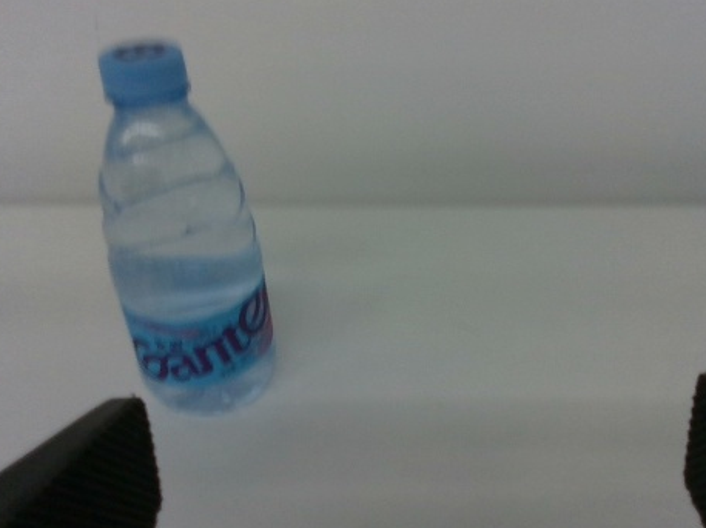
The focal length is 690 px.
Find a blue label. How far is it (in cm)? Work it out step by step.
Location: (196, 353)
Endpoints: (138, 355), (270, 324)
Size in pixels = √((270 − 138)² + (355 − 324)²) = 136 px
True size ≈ 6.5 cm
Depth = focal length × true size ÷ size in pixels = 690 × 6.5 ÷ 136 = 33.0 cm
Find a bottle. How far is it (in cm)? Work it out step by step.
Location: (216, 297)
Endpoints: (138, 42), (217, 412)
Size in pixels = √((217 − 138)² + (412 − 42)²) = 378 px
True size ≈ 17.5 cm
Depth = focal length × true size ÷ size in pixels = 690 × 17.5 ÷ 378 = 31.9 cm
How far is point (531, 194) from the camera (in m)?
0.57
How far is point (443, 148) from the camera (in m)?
0.55
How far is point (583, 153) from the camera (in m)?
0.55
